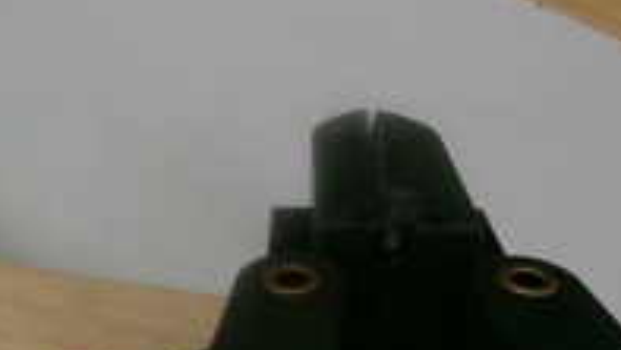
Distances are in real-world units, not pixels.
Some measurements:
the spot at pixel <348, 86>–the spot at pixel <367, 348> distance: 0.220 meters.
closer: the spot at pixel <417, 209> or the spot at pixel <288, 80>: The spot at pixel <417, 209>.
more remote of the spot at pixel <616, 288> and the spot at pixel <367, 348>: The spot at pixel <616, 288>.
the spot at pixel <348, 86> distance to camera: 0.293 meters.
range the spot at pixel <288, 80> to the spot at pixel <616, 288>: 0.150 meters.
